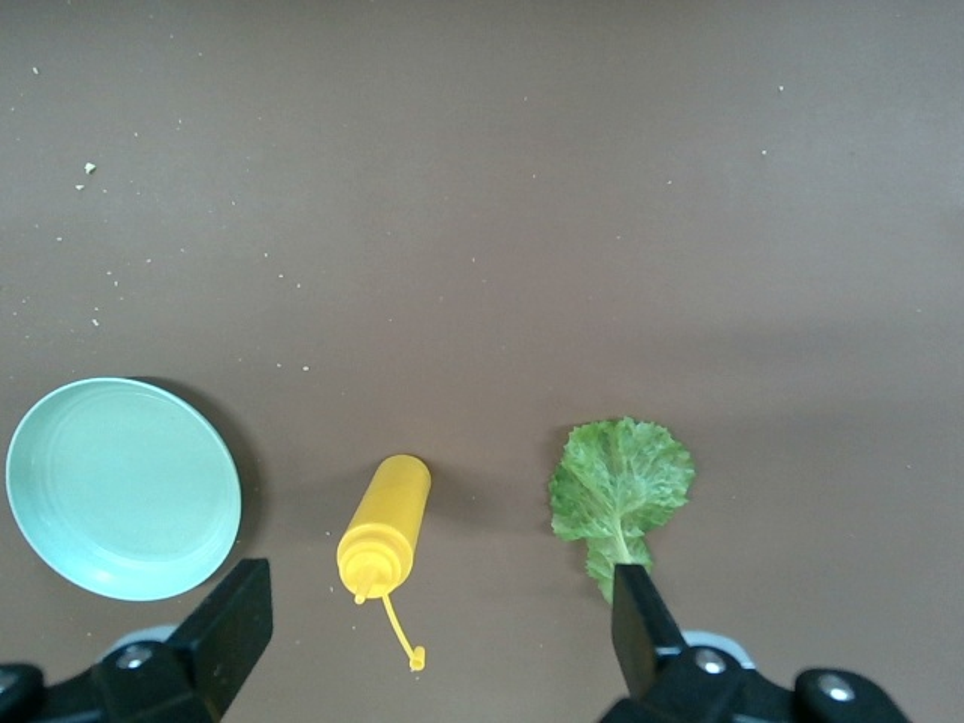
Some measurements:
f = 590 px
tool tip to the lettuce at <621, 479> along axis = 29.8 centimeters
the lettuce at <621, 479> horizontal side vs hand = Right
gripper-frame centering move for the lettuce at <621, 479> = Right 12.3 centimeters, down 6.8 centimeters
